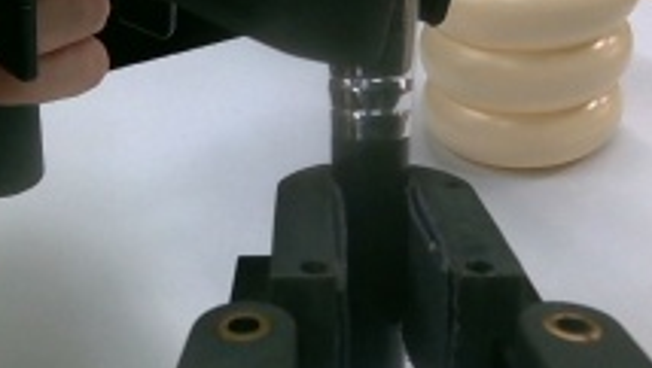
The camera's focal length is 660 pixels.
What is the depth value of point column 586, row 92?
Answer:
30.9 centimetres
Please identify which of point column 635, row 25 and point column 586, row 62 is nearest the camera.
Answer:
point column 586, row 62
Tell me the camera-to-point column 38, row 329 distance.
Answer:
28.1 centimetres
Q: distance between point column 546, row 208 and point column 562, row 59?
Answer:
6.8 centimetres
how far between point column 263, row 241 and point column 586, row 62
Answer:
16.9 centimetres
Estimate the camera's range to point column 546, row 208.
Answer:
30.9 centimetres
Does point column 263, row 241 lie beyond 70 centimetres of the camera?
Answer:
no
